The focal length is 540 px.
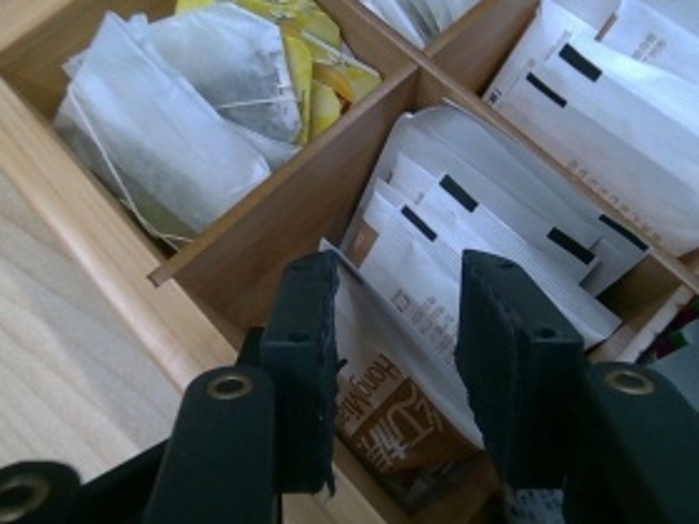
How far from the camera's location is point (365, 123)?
11.3 cm

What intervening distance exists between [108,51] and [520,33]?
0.096 meters

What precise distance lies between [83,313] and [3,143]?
79 millimetres

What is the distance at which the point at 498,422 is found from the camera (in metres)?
0.074

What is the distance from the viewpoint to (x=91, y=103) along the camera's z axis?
0.402ft

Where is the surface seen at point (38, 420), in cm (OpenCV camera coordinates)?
(-9.6, 4.9, 16.9)

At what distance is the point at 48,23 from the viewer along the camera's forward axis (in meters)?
0.123

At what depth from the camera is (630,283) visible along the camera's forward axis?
10.6cm

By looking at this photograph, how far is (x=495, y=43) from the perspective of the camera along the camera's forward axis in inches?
5.03

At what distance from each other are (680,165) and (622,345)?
4.0 cm

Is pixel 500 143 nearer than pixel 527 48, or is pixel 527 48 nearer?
pixel 500 143

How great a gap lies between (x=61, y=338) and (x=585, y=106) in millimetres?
166

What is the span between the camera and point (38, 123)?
0.114 metres

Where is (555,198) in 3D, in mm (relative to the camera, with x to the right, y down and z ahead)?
(41, -13, 106)

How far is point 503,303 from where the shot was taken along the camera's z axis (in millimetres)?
75

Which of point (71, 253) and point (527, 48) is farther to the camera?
point (527, 48)

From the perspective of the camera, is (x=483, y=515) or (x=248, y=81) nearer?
(x=483, y=515)

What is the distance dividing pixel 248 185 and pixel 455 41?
5.6 cm

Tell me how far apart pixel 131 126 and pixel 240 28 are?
0.109 ft

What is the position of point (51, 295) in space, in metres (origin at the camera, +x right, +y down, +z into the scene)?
(-0.099, 0.011, 0.181)

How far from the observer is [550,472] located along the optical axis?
0.071 m
